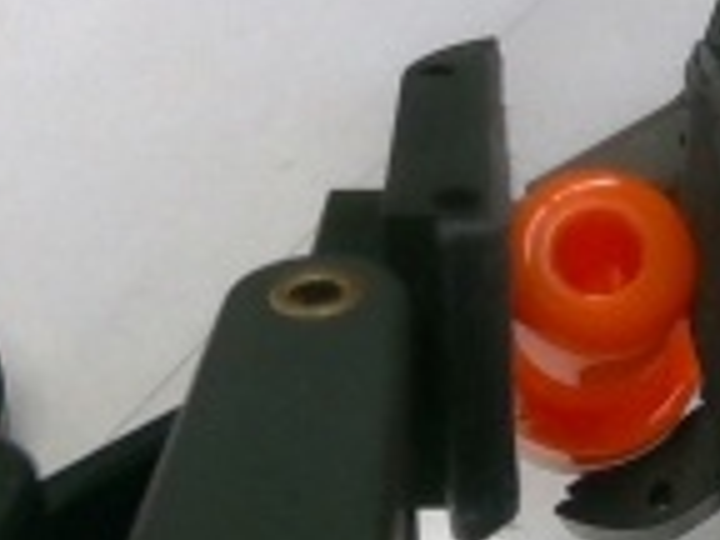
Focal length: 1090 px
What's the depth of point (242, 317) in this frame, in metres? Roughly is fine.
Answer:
0.08 metres.
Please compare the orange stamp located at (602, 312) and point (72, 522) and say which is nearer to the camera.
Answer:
Point (72, 522).
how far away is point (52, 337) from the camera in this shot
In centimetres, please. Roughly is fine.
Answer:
24 centimetres.
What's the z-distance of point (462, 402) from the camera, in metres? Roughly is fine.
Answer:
0.08 metres.
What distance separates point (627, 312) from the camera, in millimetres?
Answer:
99 millimetres.
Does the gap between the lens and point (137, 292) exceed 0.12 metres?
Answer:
Yes.
